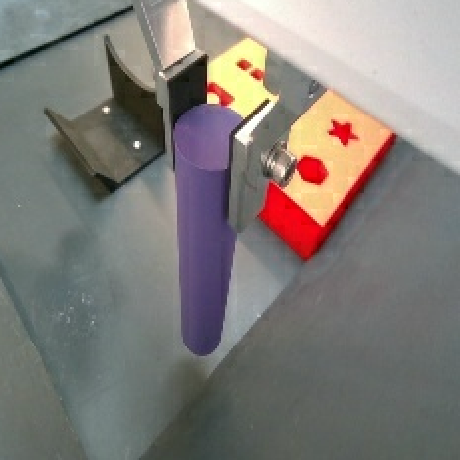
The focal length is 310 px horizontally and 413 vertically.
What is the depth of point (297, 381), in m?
0.213
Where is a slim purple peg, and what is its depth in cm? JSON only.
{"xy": [202, 136], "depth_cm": 12.9}
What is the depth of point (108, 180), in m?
0.369
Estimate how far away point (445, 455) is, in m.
0.135
